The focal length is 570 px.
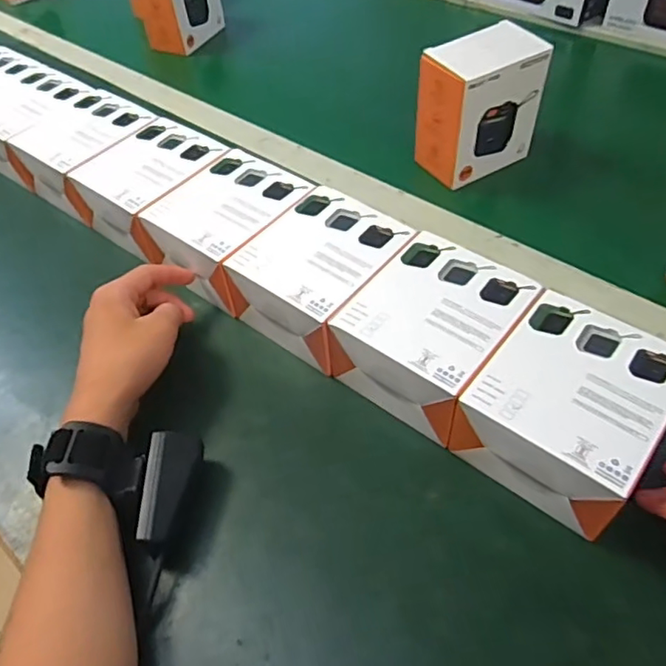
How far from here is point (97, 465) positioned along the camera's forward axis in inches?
12.50

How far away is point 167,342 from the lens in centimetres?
38.7

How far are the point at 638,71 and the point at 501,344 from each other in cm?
57.2

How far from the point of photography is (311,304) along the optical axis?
1.260ft

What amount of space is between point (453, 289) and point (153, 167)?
11.20 inches

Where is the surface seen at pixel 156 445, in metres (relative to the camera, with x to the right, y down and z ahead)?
(-0.110, 0.070, 0.351)

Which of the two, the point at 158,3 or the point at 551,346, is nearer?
the point at 551,346

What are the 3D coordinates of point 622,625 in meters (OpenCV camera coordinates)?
(0.154, 0.156, 0.307)

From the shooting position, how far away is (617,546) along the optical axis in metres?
0.330

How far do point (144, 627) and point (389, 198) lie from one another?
0.409 metres

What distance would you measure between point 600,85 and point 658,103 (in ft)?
0.264

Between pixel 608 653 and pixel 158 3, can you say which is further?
pixel 158 3

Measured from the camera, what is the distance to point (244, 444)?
38.7 centimetres

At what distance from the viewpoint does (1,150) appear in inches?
22.18

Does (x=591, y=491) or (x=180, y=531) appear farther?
(x=180, y=531)

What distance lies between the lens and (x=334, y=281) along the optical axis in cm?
39.6

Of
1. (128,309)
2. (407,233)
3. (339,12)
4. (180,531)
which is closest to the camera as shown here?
(180,531)

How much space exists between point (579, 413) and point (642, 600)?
10.4 cm

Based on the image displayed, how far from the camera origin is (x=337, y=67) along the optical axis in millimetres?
915

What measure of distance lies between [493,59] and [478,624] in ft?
1.441

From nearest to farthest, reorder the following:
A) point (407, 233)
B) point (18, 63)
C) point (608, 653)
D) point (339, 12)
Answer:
point (608, 653) → point (407, 233) → point (18, 63) → point (339, 12)

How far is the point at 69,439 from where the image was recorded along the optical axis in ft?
1.056

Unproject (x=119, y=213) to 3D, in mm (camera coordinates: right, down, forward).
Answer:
(-179, -101, 475)
